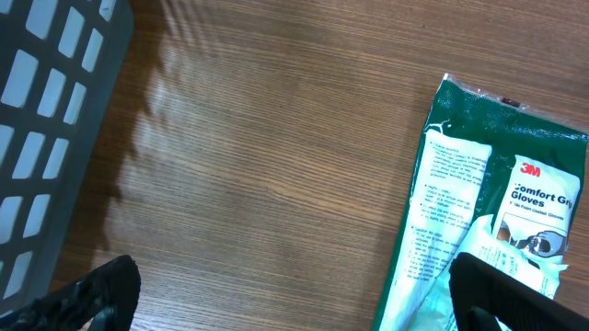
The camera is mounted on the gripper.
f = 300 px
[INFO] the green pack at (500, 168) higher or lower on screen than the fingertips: Higher.
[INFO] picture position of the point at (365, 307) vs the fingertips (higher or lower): Lower.
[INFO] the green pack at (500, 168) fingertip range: 8.4 inches.
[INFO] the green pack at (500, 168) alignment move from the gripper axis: 6.4 inches right and 1.2 inches down.
